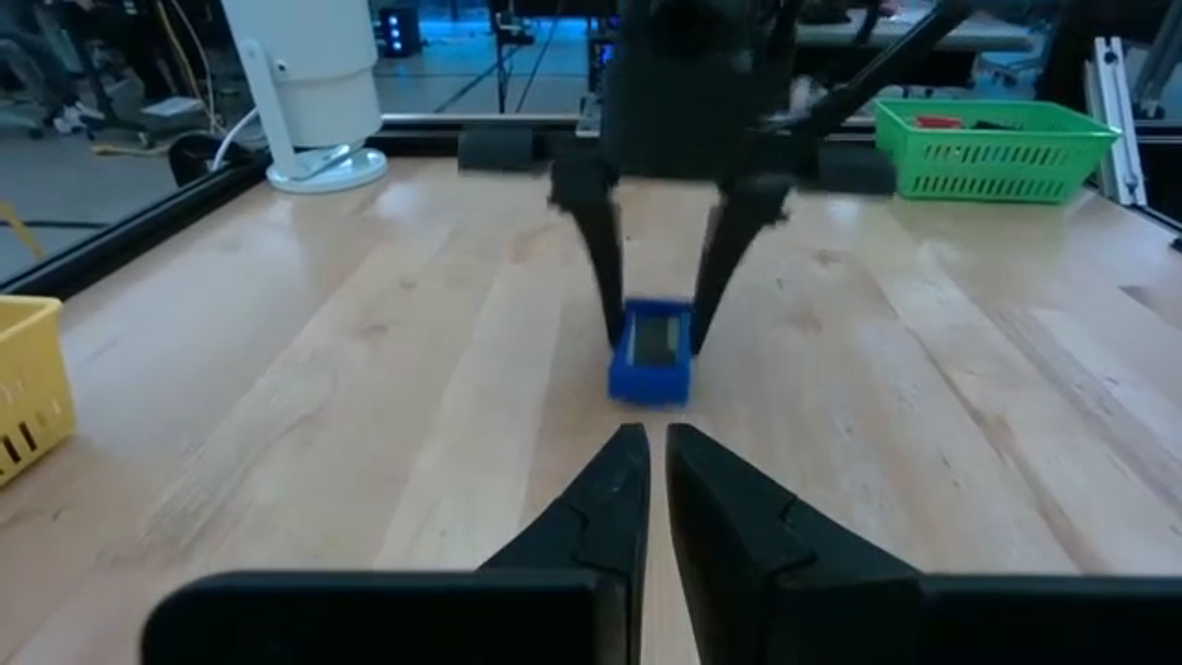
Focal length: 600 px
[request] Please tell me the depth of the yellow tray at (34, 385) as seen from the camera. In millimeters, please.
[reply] 230 millimeters or so.
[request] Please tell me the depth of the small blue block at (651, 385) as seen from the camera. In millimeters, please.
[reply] 255 millimeters or so.
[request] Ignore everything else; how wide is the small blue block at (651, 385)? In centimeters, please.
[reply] About 3.3 centimeters, judging by the image.
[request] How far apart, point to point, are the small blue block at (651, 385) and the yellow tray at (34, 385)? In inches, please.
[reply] Straight line: 9.6 inches.
